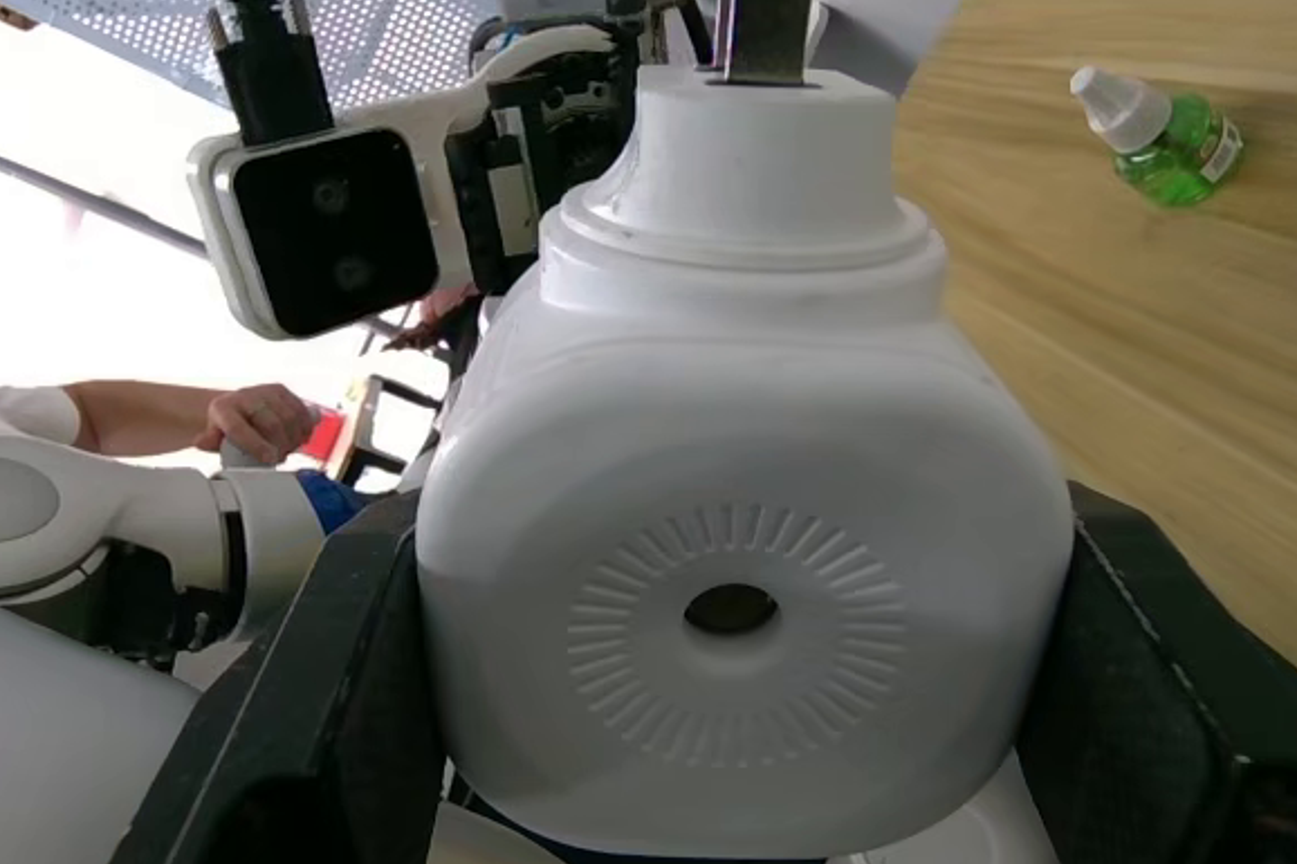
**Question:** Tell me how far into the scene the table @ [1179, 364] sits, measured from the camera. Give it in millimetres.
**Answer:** It's roughly 376mm from the lens.

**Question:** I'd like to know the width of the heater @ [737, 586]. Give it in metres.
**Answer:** I'd put it at 0.051m.

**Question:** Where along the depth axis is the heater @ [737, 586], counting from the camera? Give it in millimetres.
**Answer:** It's about 78mm away.

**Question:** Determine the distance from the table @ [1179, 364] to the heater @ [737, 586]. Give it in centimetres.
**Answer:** About 37.4cm, straight-line.

